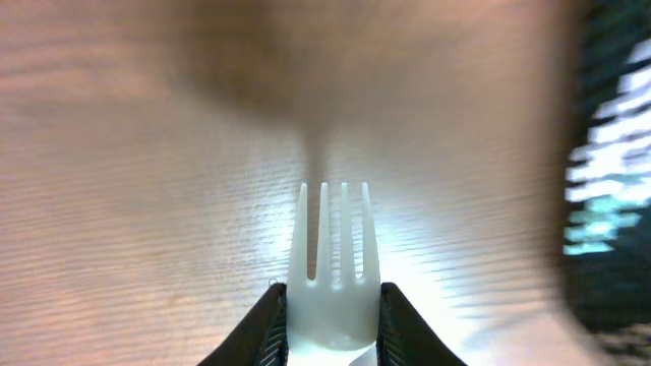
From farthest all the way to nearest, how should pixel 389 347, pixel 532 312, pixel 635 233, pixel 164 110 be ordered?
pixel 532 312 > pixel 635 233 > pixel 164 110 > pixel 389 347

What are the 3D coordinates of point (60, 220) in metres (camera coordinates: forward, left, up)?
(0.183, 0.150, -0.020)

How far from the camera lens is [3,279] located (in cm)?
18.9

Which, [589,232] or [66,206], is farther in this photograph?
[589,232]

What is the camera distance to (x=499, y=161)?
0.646 ft

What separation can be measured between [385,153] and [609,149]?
128 millimetres

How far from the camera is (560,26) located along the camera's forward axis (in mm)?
178

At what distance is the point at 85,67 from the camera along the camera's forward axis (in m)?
0.163

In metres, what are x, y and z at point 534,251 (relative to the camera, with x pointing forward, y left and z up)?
(0.217, -0.137, -0.045)

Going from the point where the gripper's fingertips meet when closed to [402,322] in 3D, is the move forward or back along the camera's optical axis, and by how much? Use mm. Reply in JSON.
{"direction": "back", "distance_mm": 28}

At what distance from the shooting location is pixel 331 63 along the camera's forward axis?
0.568 feet

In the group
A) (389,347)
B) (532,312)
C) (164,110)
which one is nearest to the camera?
(389,347)

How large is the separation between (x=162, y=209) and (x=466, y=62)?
0.188 m

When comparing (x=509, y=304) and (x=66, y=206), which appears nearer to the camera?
(x=66, y=206)

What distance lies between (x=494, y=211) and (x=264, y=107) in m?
0.153

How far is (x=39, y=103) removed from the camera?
166 mm

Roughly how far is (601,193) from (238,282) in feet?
0.739

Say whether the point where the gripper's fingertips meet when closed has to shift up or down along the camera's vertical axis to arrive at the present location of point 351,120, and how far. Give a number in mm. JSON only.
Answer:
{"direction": "up", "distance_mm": 68}

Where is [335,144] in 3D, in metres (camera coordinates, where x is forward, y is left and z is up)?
(0.185, -0.004, 0.022)

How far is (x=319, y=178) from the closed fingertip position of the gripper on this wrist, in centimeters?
10.1

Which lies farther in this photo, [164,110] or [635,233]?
[635,233]

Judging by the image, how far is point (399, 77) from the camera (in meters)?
0.178

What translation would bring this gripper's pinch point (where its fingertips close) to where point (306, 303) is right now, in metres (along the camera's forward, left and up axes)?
(-0.001, 0.005, 0.000)

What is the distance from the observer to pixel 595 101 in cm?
18.2

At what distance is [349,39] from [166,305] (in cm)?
19.0

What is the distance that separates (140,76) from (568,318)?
0.315m

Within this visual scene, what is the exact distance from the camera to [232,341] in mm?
61
